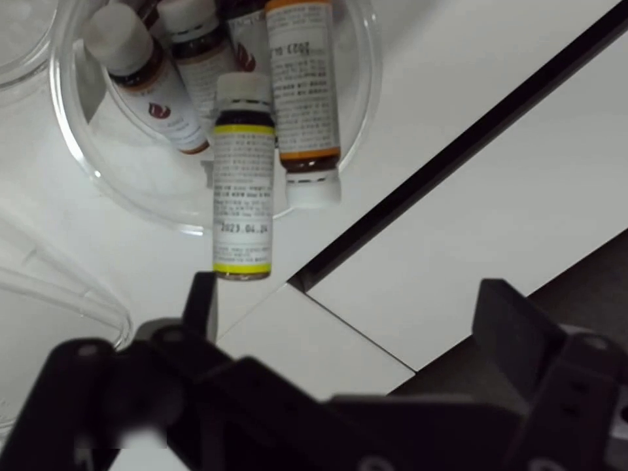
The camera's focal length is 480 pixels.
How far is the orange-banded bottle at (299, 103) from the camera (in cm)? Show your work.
Physical size ≈ 2.5 cm
Endpoints: (274, 105), (337, 101)
Size in pixels = sqrt((337 - 274)^2 + (105 - 101)^2) = 63 px
Depth = focal length * physical size / size in pixels = 480 * 2.5 / 63 = 19.0 cm
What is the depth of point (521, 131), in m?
0.29
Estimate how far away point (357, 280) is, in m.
0.34
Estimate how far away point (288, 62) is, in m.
0.18
